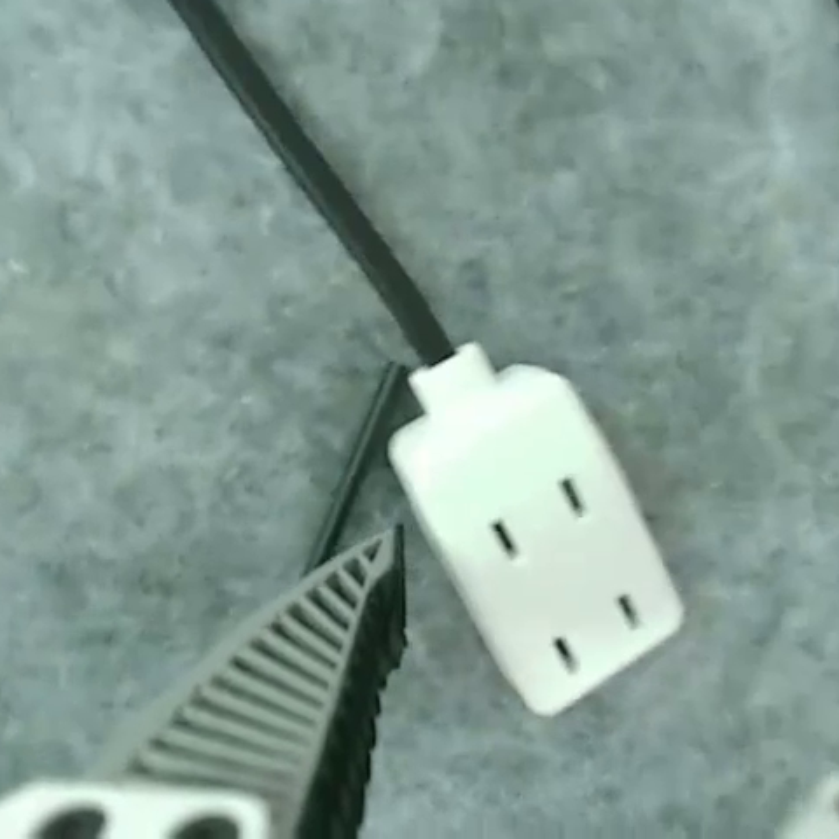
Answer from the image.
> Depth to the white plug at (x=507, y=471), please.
Roughly 11 centimeters.
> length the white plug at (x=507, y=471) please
6 centimeters or so.
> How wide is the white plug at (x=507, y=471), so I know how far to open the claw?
About 3 centimeters across.
